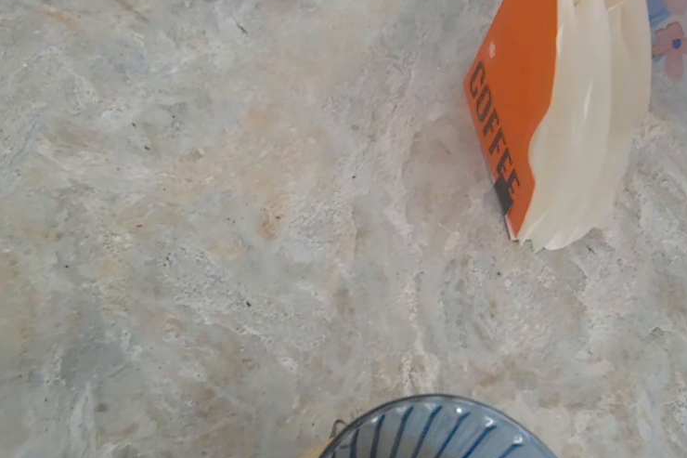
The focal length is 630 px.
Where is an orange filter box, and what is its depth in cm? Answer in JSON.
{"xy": [560, 71], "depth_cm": 35.2}
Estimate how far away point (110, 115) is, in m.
0.383
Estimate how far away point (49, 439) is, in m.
0.305
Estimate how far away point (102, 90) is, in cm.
38.9
